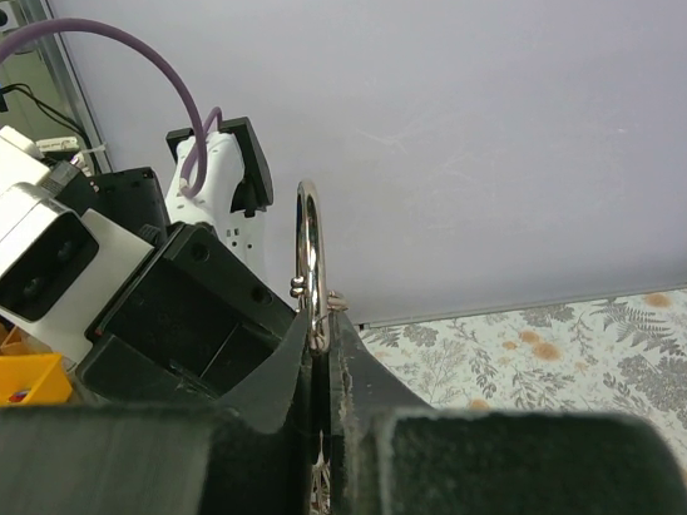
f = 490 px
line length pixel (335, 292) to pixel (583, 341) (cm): 40.7
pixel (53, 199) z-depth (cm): 17.7
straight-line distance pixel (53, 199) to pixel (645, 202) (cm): 92.1
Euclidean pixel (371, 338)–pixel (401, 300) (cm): 12.2
